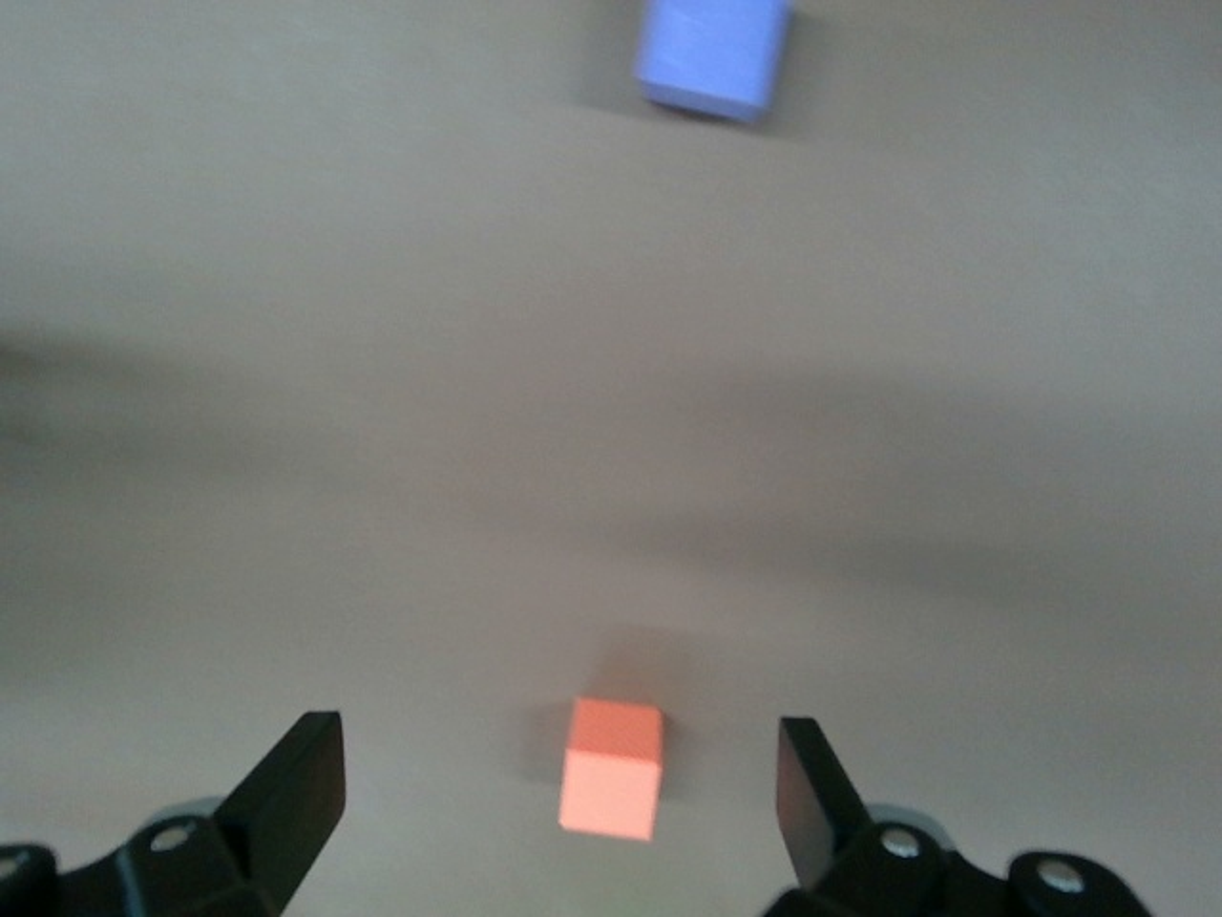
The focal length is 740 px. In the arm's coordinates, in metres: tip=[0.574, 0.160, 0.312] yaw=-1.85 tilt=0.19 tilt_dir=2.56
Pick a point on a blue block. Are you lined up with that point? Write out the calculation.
Blue block: at (711, 52)
Spot straight below the gripper: (621, 409)
Offset right in the image ≈ 0.047 m
Offset up in the image ≈ 0.186 m
Image right, in the arm's axes = (cos(yaw), sin(yaw)) = (cos(-1.85), sin(-1.85)) = (-0.276, -0.961)
Image up, in the arm's axes = (-sin(yaw), cos(yaw)) = (0.961, -0.276)
Move = offset right * image right + offset up * image up = 0.047 * (-0.276, -0.961) + 0.186 * (0.961, -0.276) = (0.166, -0.097) m
Goal = tip + move = (0.574, 0.160) + (0.166, -0.097) = (0.740, 0.063) m
Length of the move = sqrt(0.166^2 + (-0.097)^2) = 0.192 m
Lined up (within 0.02 m)? 0.192 >= 0.02, so no
